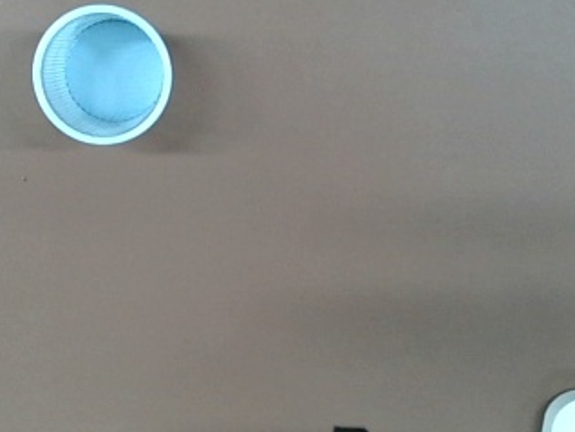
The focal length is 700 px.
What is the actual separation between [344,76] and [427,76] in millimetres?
65

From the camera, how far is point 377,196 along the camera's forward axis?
579 mm

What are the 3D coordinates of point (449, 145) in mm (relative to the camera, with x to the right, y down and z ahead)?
(125, -56, 578)

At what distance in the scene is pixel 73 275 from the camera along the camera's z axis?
560 mm

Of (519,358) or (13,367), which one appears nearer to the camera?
(13,367)

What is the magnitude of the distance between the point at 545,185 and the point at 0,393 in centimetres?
48.2

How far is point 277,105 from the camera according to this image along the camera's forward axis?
55.2cm

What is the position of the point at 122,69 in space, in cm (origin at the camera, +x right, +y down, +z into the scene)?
(-12.7, -11.2, 52.2)

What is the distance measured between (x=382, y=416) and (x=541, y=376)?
0.452ft

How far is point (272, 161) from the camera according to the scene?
1.842 feet

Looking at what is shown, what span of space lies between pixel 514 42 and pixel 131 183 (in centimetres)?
31.8

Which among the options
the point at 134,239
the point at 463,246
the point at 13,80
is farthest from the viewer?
the point at 463,246

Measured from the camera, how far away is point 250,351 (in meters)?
0.595

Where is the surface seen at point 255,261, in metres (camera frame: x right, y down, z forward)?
(-0.027, 0.037, 0.578)

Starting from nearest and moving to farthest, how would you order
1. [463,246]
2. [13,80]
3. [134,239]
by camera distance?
[13,80] < [134,239] < [463,246]

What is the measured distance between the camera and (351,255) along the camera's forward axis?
58.8 centimetres

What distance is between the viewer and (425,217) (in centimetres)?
58.9

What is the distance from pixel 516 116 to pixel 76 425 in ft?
1.455

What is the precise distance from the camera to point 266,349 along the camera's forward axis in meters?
0.597

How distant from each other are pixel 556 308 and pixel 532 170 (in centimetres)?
12.0

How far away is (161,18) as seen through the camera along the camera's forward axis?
52.4 cm

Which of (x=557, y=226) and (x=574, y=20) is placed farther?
(x=557, y=226)

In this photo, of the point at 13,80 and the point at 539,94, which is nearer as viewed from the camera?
the point at 13,80
